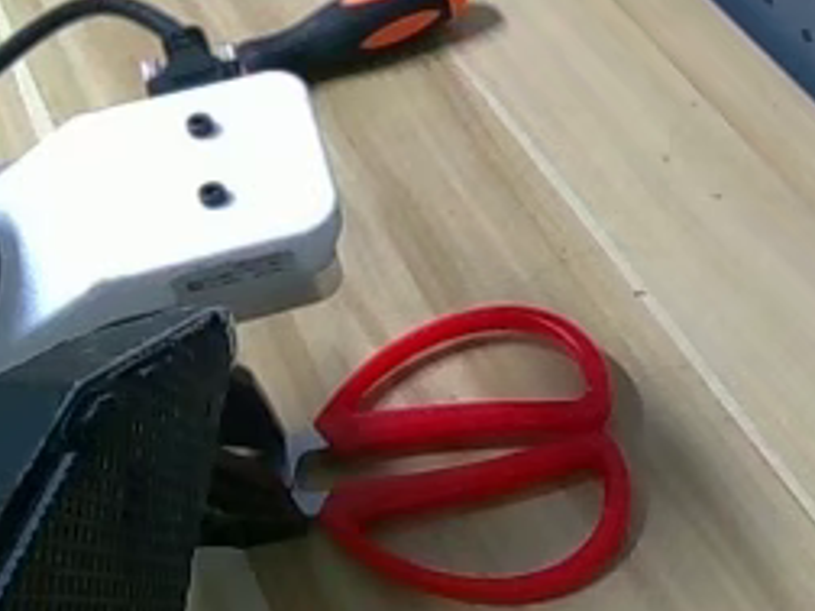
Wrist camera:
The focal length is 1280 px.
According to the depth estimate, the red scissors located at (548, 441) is 35.6 cm from the camera.
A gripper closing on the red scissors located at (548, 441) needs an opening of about 8.8 cm.
